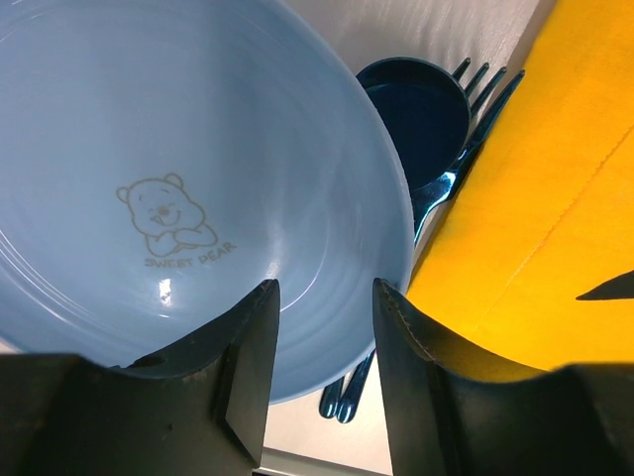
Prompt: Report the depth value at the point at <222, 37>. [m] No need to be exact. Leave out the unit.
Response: 0.12

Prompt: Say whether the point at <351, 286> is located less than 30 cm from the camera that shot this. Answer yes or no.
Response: Yes.

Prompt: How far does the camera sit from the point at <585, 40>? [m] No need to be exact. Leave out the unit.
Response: 0.11

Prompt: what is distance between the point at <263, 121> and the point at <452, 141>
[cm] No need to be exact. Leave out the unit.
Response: 6

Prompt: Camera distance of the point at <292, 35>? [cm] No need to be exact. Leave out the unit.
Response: 11

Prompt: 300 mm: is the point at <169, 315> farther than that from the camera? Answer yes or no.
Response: No.

